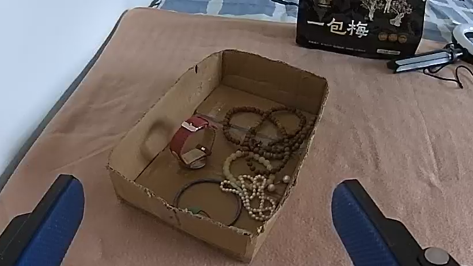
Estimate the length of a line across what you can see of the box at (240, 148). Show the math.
Actual size ≈ 18.5 cm
Edge pixels: (155, 105), (295, 176)
Apparent size = √((295 − 155)² + (176 − 105)²) = 157 px
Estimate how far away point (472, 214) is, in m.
0.321
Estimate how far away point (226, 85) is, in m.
0.534
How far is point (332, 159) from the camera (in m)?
0.416
